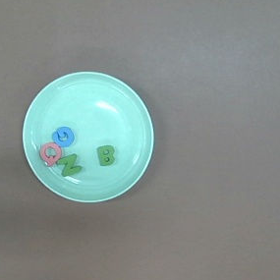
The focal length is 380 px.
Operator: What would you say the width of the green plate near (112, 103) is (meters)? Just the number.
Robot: 0.201
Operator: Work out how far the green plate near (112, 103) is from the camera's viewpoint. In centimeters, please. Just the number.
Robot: 58.9
